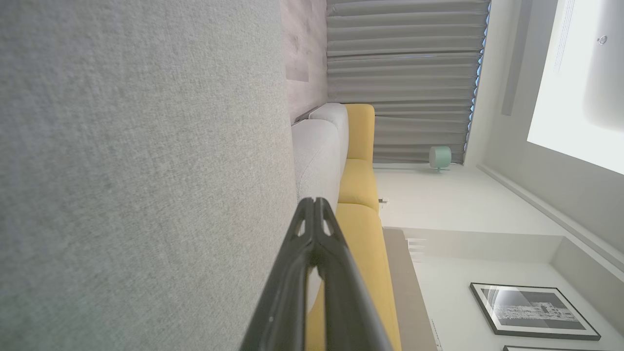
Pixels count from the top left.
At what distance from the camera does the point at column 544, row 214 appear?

around 2.11 m

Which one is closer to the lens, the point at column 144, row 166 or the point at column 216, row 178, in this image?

the point at column 144, row 166

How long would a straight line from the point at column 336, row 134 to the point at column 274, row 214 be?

around 1.30 m

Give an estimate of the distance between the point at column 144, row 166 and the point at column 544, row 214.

around 2.99 m

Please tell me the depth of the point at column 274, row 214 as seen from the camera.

around 0.29 m

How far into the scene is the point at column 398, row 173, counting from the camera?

around 3.31 m

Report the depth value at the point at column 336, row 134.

around 1.53 m

